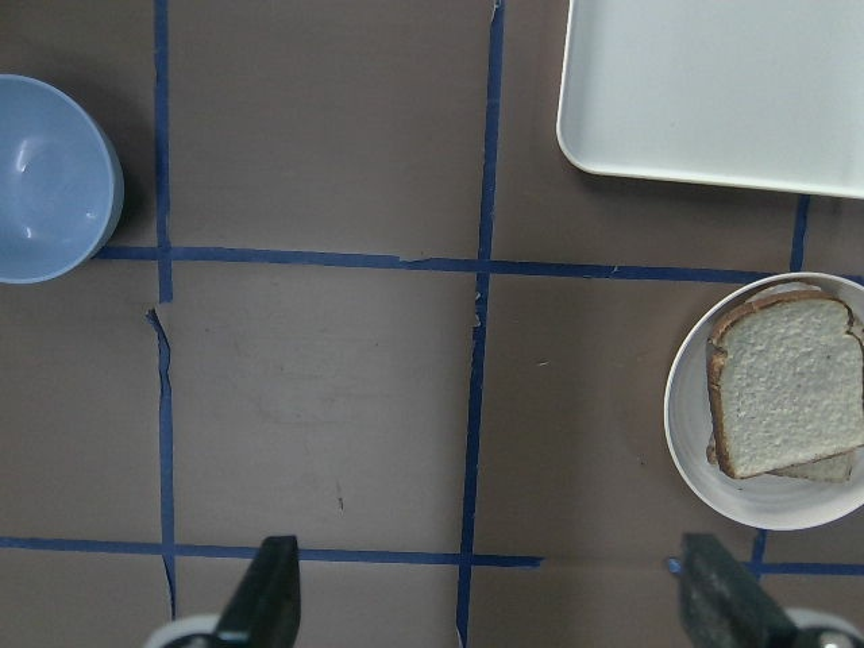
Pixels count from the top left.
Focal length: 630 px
In the pointing direction, the distance still to close between the jaws and the bread at pixel (x=787, y=357) is 293 mm.
The axial distance from the jaws to the plate at pixel (x=766, y=500) is 333 mm.
The left-right offset of the bread at pixel (x=787, y=357) with respect to the end effector is 238 mm to the right.
